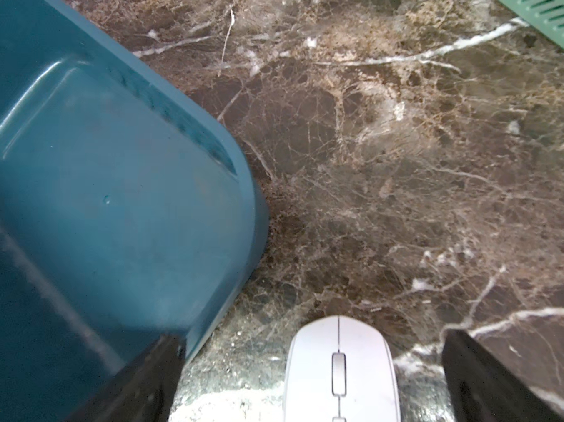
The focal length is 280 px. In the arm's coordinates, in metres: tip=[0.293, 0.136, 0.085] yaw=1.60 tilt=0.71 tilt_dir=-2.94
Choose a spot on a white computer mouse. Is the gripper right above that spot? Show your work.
White computer mouse: pixel (340, 388)
Going straight down, the gripper lands at: (326, 317)
Error right in the image ≈ 0.008 m
Error up in the image ≈ -0.028 m
Image right, in the arm's axes = (cos(yaw), sin(yaw)) = (cos(1.60), sin(1.60)) = (-0.029, 1.000)
Image up, in the arm's axes = (-sin(yaw), cos(yaw)) = (-1.000, -0.029)
Move = error right · image right + error up · image up = 0.008 · (-0.029, 1.000) + (-0.028) · (-1.000, -0.029) = (0.028, 0.009) m
New position = tip + move = (0.293, 0.136) + (0.028, 0.009) = (0.321, 0.145) m
Distance to move = √(0.028² + 0.009²) = 0.029 m
Lined up (within 0.02 m)? 0.029 ≥ 0.02, so no
